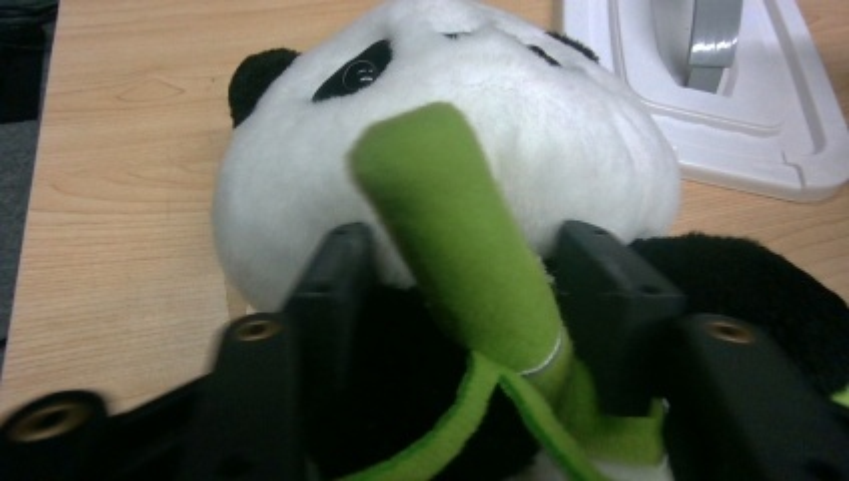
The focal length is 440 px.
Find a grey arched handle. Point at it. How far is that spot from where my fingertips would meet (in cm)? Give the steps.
Where the fingertips would meet: pixel (461, 269), depth ≈ 11.4 cm
Grey arched handle: pixel (705, 49), depth ≈ 24.4 cm
Forward = object depth − fingertip depth = 24.4 − 11.4 = 13.0 cm
Right of the fingertips ≈ 14.9 cm
Down from the fingertips ≈ -11.6 cm
Straight-line distance = √(forward² + right² + down²) = √(13.0² + 14.9² + (-11.6)²) = 22.9 cm
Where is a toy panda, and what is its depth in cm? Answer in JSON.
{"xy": [441, 75], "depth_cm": 9.9}
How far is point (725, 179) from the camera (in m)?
0.23
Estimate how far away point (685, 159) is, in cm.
23.3
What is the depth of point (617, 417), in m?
0.08
